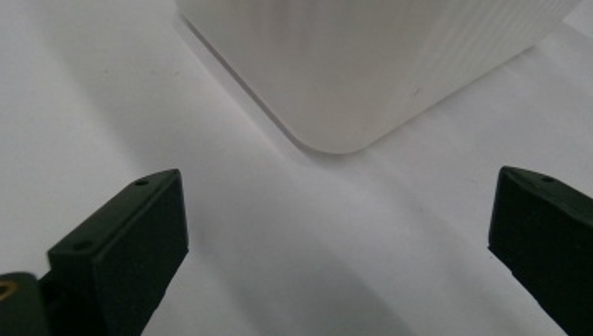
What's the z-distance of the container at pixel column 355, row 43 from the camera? 99 millimetres
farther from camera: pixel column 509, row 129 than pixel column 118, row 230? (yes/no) Yes
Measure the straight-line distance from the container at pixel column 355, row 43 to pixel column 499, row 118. 138 millimetres
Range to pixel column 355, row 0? 89 millimetres
